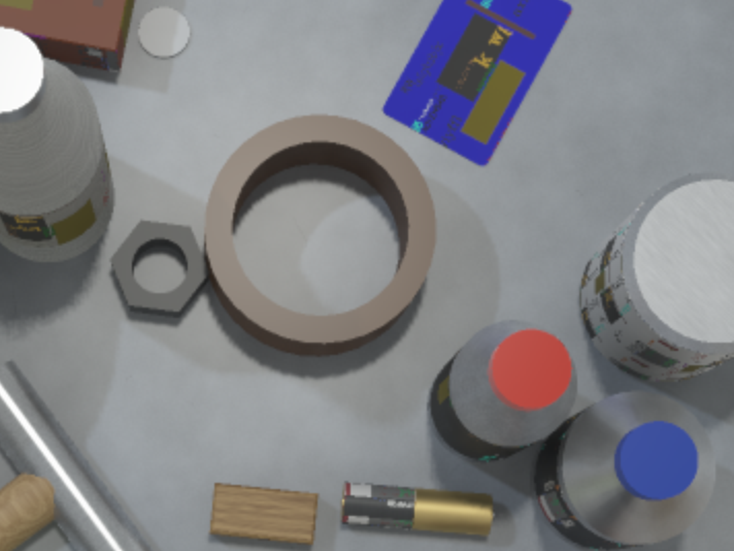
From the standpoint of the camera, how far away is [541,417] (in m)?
0.862

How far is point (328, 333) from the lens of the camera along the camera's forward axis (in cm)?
93.7

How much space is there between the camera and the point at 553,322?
39.10 inches

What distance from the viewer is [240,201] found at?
3.180ft

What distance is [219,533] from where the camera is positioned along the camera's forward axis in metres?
0.953

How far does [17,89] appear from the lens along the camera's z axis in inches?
29.84

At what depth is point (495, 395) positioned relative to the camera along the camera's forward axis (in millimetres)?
846

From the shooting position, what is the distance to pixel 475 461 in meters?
0.975
